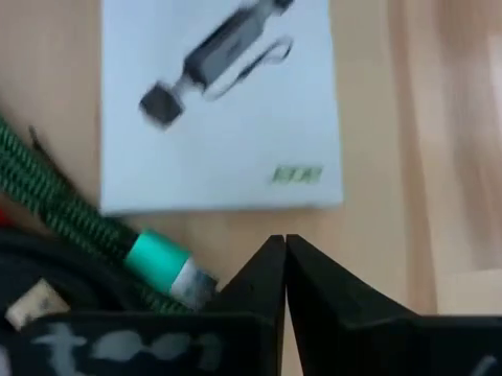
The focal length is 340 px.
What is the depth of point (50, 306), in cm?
10.0
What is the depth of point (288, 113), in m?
0.14
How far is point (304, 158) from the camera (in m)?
0.13
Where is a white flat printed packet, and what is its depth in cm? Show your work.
Pixel: (219, 104)
Edges: (103, 107), (336, 107)
Size in the image = 336 - 103 = 233 px
True size: about 9.0 cm
Distance = focal length * true size / size in the image = 340 * 9.0 / 233 = 13.1 cm
